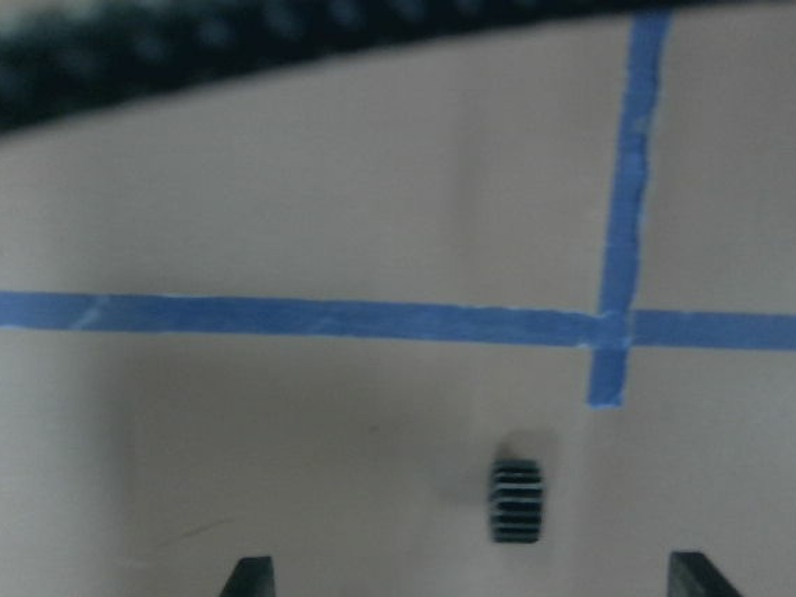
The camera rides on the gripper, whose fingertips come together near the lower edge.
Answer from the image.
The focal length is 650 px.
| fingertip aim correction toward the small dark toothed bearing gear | 1.4 centimeters to the right, 1.7 centimeters up |
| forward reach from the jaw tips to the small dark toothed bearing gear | 1.5 centimeters |
